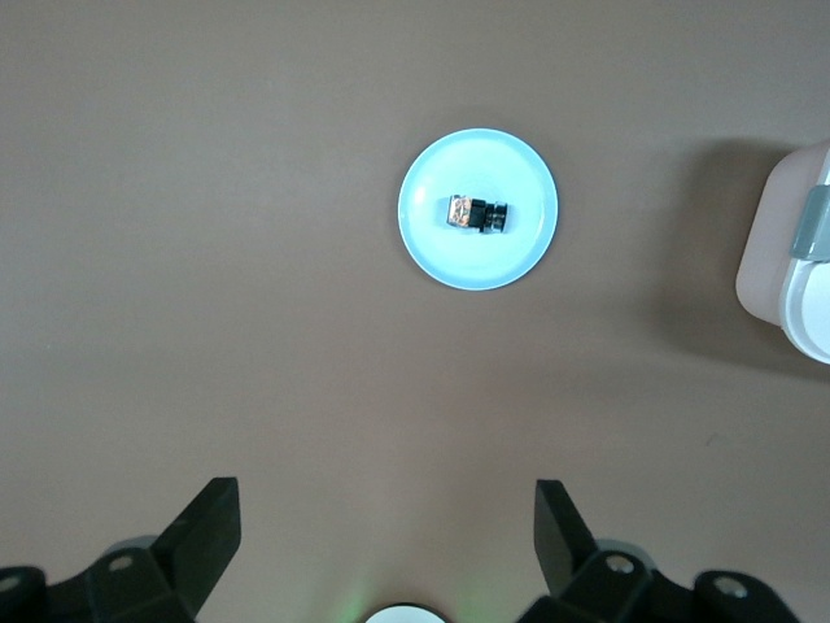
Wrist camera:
depth from camera for the white box
A rough figure will do. Don't use digits.
=> Forty-six centimetres
Width across the light blue plate, please. A rough figure will do. Don't use digits.
=> Nineteen centimetres
What's the range from the camera to the orange switch? A rough figure will do. Don't use digits.
=> Fifty-seven centimetres
What's the range from the camera to the light blue plate? A rough figure will do. Don't use digits.
=> Sixty-one centimetres
What's the spatial distance between the light blue plate at column 449, row 261 and the white box at column 786, row 279? A rough figure will do. Don't use digits.
=> Thirty-four centimetres
